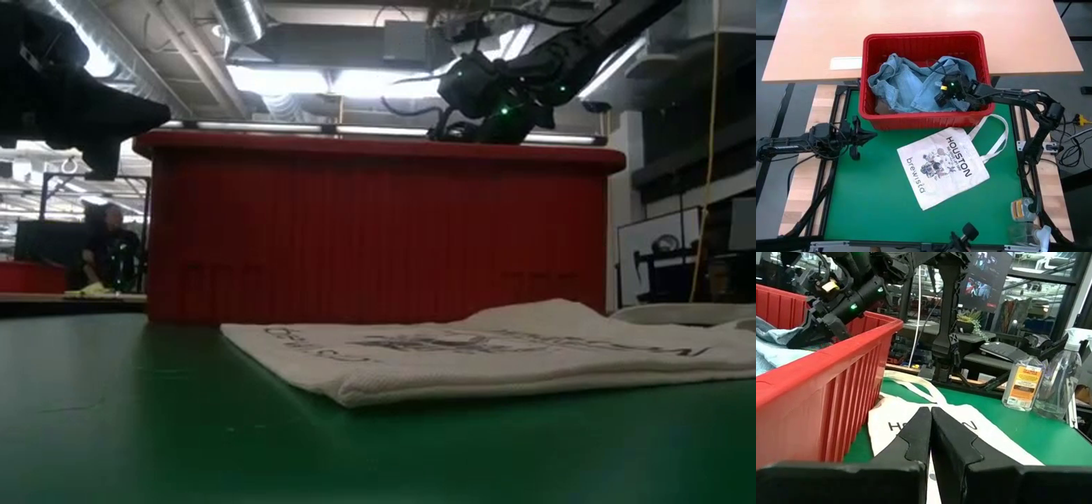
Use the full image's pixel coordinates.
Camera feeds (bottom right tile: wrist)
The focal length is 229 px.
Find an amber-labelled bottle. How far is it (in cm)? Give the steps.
Position in the image: (1022, 384)
Opposite edges: (1015, 409), (1031, 358)
Size in pixels = √((1031 - 1015)² + (409 - 358)²) = 53 px
True size ≈ 15.6 cm
Depth = focal length × true size / size in pixels = 229 × 15.6 / 53 = 67.4 cm
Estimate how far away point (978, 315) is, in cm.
123.1
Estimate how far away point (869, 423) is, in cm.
45.6
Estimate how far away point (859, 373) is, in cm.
31.2
